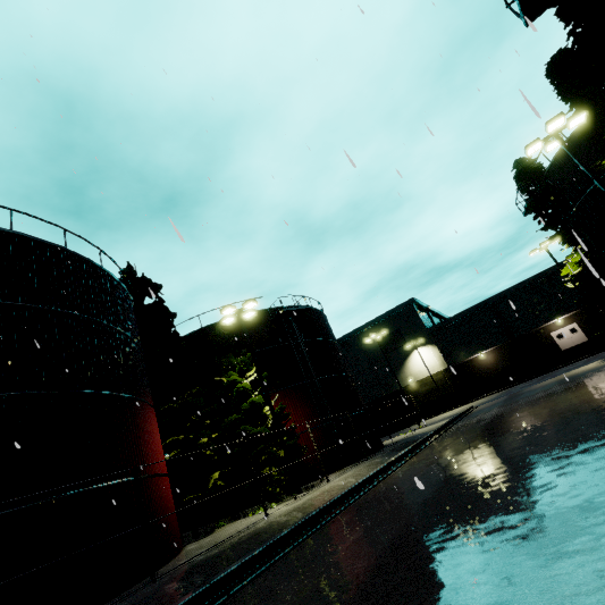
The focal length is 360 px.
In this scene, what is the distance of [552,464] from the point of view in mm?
6869

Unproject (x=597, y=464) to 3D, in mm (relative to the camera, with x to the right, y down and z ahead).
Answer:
(4510, 2487, 5914)

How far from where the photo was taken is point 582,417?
1018cm

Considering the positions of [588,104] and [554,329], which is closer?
[588,104]

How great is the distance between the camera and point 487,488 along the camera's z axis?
274 inches

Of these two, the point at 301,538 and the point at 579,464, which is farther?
the point at 301,538

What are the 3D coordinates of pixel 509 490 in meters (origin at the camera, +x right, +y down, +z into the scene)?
(3.41, 3.13, 6.34)

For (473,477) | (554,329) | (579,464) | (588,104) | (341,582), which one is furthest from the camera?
(554,329)

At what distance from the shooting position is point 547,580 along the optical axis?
133 inches

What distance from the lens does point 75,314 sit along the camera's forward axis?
13.4 meters

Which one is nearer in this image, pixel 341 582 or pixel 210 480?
pixel 341 582

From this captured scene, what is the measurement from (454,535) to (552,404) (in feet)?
42.0

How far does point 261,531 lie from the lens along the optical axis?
11.8 metres

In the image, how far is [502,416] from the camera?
18.6 m

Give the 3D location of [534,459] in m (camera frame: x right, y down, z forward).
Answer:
(4.70, 3.19, 7.78)

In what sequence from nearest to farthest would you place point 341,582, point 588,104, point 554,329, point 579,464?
point 341,582 < point 579,464 < point 588,104 < point 554,329

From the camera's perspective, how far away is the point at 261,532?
1167 centimetres

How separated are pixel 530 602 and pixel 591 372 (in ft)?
81.7

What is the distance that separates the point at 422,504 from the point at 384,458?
47.0ft

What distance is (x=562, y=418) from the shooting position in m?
11.2

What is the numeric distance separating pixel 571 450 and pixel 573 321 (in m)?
50.4

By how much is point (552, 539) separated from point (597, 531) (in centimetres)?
43

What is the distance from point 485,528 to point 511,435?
7.91 m
